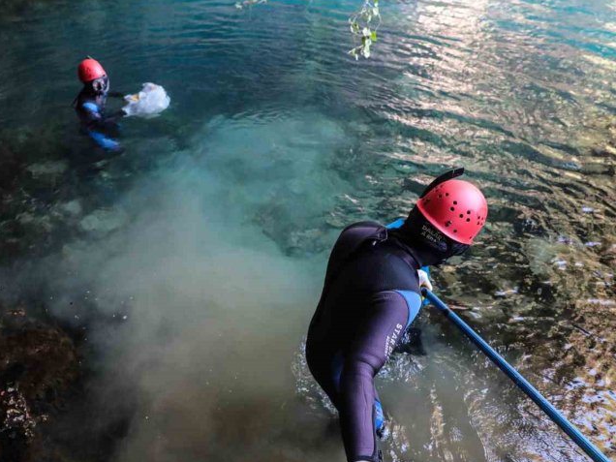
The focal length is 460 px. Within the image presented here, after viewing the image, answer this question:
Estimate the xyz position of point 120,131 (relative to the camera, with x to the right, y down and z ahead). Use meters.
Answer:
(-3.07, -1.63, 7.26)

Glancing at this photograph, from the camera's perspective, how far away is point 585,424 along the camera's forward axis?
3742 millimetres

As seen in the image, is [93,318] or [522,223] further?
[522,223]

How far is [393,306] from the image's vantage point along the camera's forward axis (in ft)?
7.90

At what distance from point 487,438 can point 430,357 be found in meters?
0.79

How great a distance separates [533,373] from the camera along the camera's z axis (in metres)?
4.13

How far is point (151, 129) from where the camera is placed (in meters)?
7.40

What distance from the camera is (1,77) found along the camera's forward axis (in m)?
8.57

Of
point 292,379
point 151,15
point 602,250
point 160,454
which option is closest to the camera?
point 160,454

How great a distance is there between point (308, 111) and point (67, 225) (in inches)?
173

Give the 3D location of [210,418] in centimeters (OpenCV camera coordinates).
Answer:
(-80, 154, 365)

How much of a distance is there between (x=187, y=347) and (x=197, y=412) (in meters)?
0.71

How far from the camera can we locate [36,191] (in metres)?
5.95

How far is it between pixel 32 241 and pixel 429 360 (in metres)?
4.62

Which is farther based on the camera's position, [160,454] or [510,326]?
[510,326]

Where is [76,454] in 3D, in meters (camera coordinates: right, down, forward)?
(-1.79, 1.73, 3.32)

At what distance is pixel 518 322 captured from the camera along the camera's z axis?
181 inches

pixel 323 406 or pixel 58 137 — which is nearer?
pixel 323 406

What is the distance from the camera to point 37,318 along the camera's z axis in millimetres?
4296

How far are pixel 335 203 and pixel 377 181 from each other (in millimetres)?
757

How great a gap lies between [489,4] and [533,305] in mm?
11074

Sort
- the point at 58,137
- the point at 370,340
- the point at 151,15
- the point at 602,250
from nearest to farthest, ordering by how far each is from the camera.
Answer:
the point at 370,340, the point at 602,250, the point at 58,137, the point at 151,15

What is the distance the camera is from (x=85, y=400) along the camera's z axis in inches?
145
